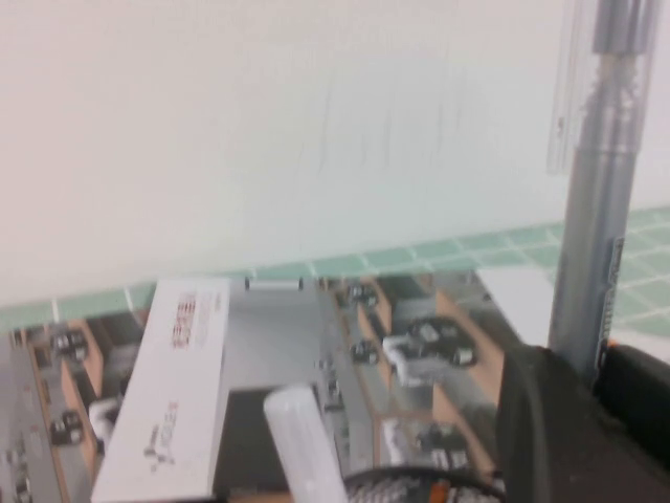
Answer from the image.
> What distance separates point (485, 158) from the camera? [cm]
Roughly 53.6 cm from the viewpoint.
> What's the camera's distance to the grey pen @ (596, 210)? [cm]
Roughly 9.5 cm.
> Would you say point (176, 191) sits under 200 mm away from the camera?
nope
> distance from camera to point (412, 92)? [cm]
Close to 47.7 cm.
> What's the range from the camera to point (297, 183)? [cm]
It's 48.0 cm away.
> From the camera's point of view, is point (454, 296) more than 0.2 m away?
yep
